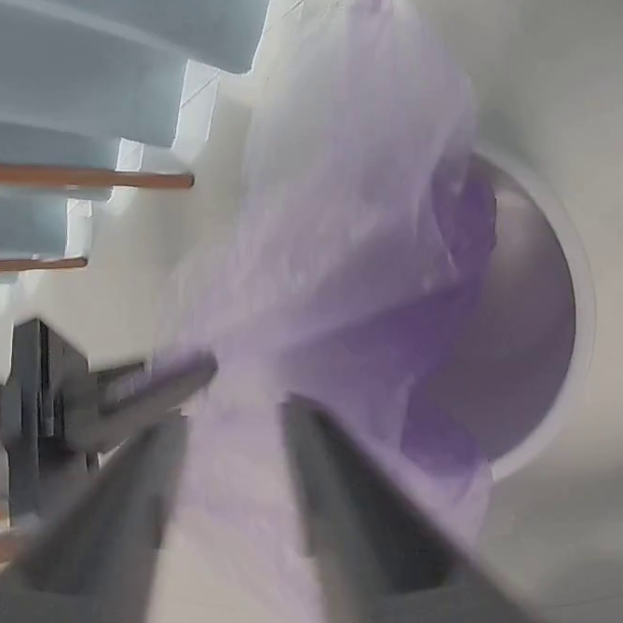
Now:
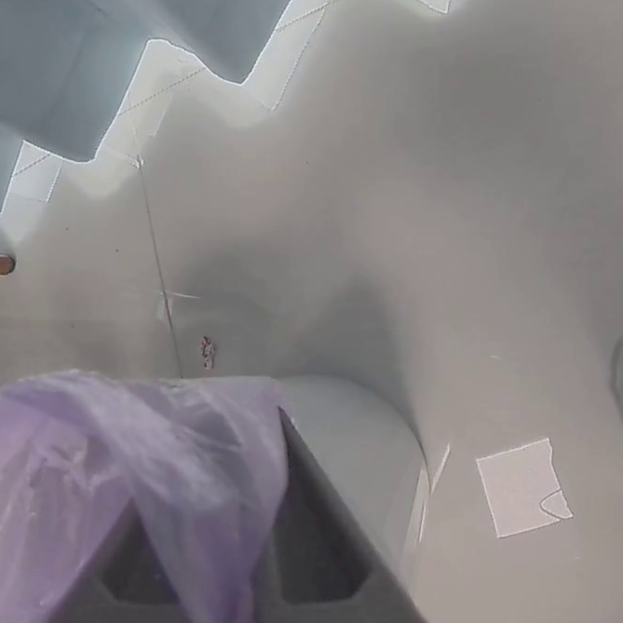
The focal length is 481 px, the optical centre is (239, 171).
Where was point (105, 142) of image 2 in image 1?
[257, 55]
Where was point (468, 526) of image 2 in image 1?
[615, 289]
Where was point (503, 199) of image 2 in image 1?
[585, 17]
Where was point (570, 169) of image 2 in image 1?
out of view
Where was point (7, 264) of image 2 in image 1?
[188, 180]
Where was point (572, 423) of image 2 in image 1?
out of view
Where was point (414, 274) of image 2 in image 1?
[529, 89]
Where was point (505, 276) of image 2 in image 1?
[600, 75]
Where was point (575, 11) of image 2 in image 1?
out of view
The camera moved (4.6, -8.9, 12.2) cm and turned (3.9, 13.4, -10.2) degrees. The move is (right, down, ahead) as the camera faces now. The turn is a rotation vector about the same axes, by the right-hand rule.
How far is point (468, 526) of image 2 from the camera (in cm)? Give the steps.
Match in image 1: (615, 289)
Lens distortion: too large to triangulate
Depth ≈ 29.7 cm
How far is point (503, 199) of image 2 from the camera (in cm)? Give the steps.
Match in image 1: (585, 17)
Lens distortion: too large to triangulate
Depth ≈ 35.0 cm
